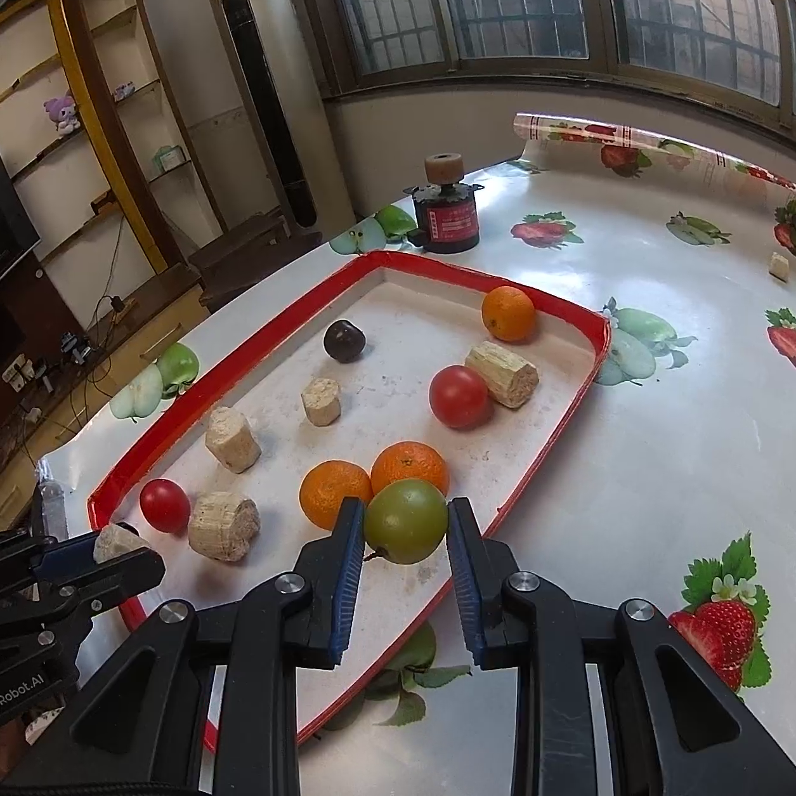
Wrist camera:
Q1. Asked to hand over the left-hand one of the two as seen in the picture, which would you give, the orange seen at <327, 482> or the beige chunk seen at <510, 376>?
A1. The orange.

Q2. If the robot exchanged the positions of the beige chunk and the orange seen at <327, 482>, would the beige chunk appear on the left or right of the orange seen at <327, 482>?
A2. Left.

